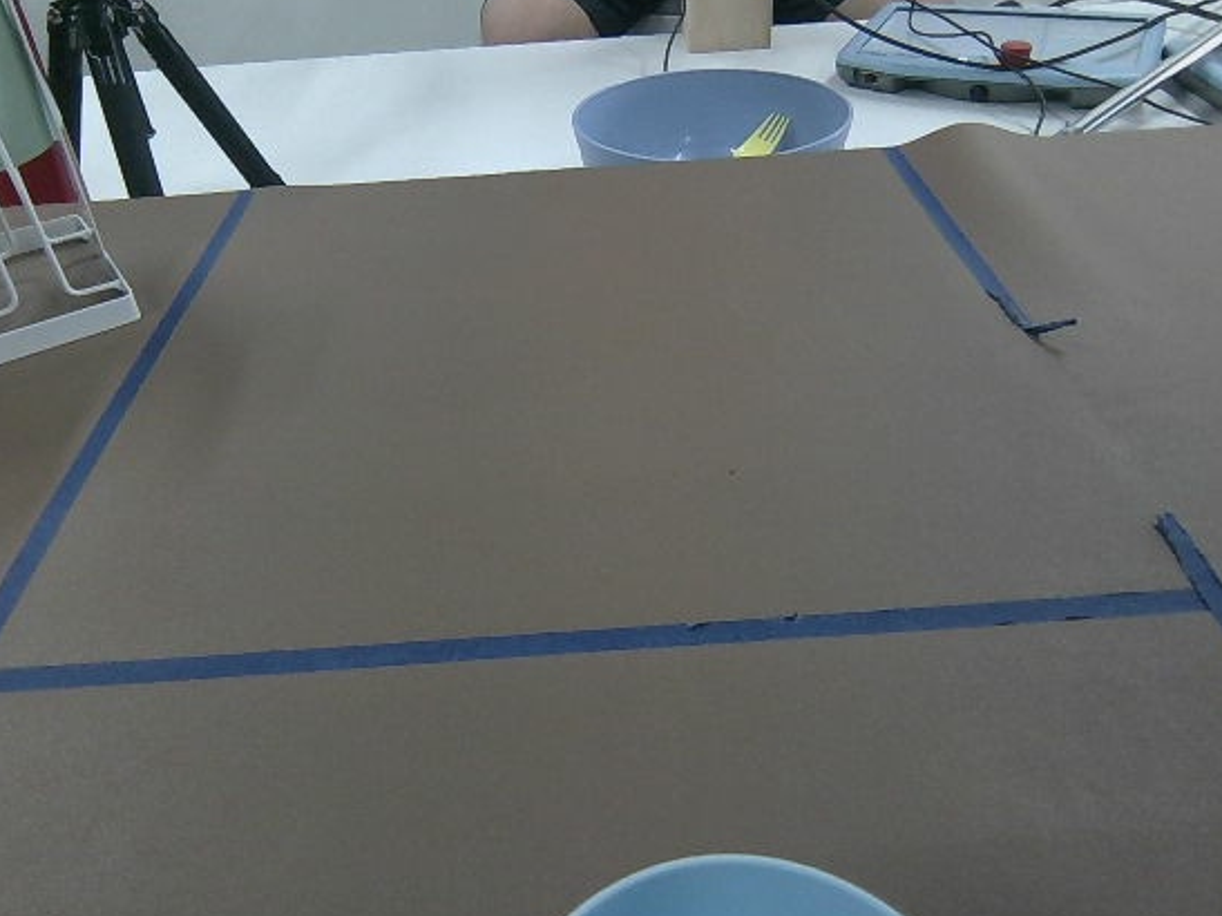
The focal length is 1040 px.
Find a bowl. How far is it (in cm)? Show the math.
Position in the image: (673, 117)
Endpoints: (572, 122), (849, 105)
Apparent size = sqrt((849 - 572)**2 + (122 - 105)**2) = 278 px
Physical size ~ 19.7 cm
Depth = focal length * physical size / apparent size = 1040 * 19.7 / 278 = 73.7 cm
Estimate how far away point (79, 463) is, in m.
0.42
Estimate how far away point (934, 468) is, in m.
0.39
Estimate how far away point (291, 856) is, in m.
0.28
